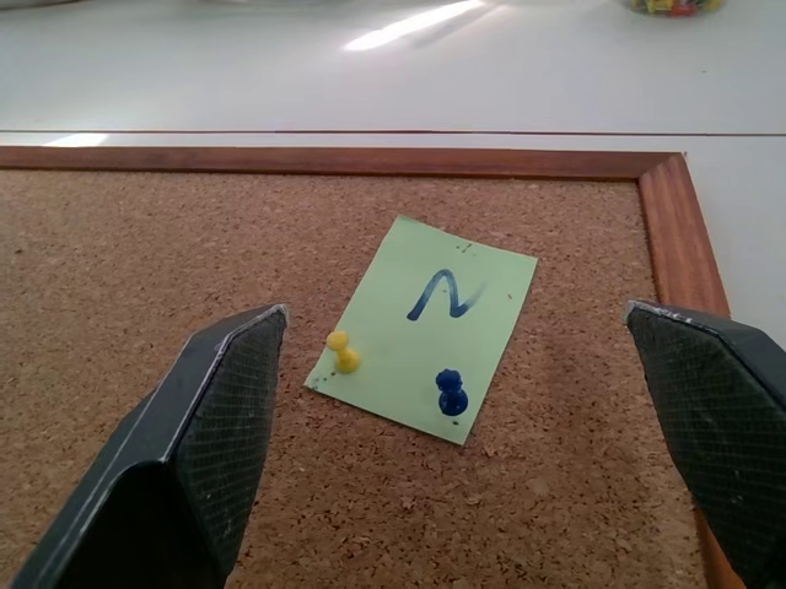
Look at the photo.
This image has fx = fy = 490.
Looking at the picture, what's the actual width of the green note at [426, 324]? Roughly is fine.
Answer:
approx. 5 cm
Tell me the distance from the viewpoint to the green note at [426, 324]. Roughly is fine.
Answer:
approx. 15 cm
